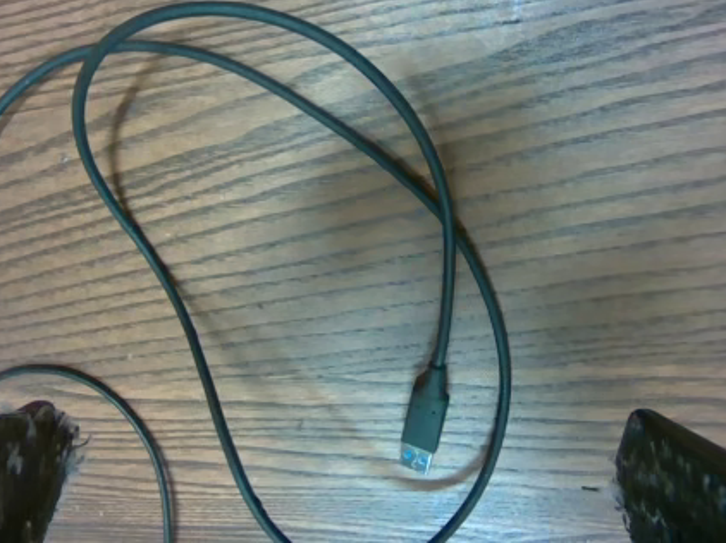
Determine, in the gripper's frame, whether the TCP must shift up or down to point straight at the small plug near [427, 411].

down

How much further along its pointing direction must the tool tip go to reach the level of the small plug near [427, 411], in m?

0.094

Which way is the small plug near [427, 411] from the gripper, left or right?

right

